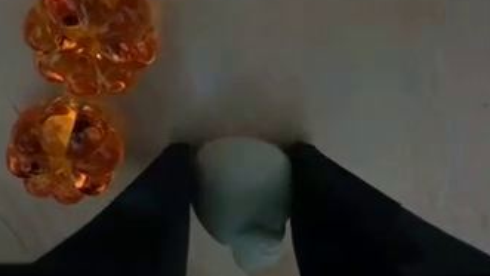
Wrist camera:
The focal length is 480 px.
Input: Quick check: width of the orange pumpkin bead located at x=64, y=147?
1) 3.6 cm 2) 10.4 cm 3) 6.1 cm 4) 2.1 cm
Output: 4)
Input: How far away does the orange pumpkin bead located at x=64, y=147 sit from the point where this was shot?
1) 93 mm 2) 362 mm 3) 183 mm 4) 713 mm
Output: 1)
